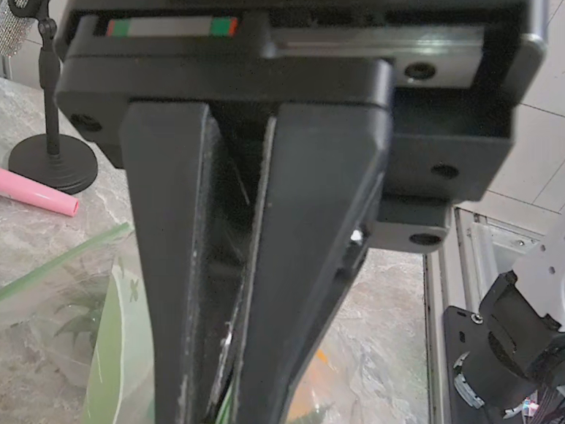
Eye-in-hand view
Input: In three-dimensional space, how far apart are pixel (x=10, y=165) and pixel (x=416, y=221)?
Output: About 22.3 inches.
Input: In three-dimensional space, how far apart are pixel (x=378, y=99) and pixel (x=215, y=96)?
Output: About 1.4 inches.
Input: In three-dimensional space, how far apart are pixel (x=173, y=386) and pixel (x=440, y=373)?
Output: About 19.5 inches.
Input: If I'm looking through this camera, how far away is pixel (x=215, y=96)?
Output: About 4.3 inches.
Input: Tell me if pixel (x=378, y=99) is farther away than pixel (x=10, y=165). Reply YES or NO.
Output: NO.
